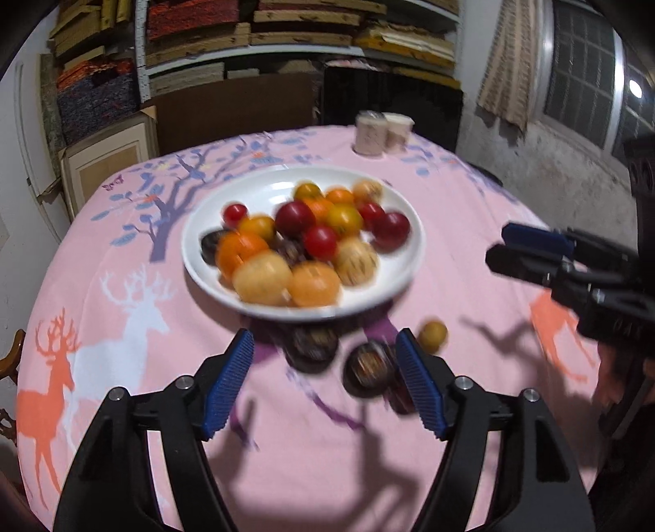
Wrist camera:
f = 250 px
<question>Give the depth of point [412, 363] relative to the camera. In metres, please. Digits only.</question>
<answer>0.093</answer>
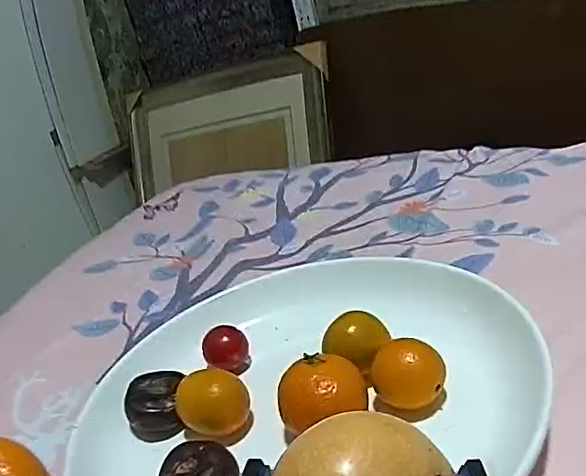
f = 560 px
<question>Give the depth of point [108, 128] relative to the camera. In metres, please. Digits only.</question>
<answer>1.682</answer>
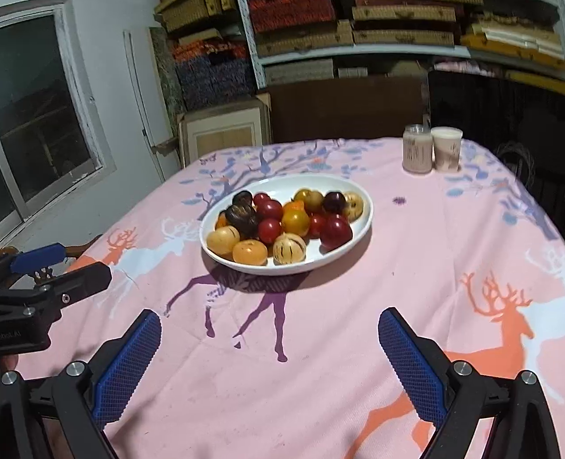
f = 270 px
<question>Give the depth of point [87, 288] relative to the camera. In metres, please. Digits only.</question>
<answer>0.129</answer>
